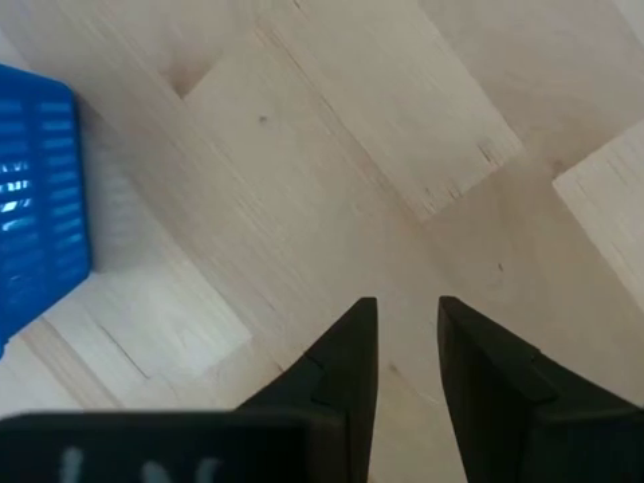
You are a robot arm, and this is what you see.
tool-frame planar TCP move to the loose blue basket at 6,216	left 0.14 m, then up 0.01 m
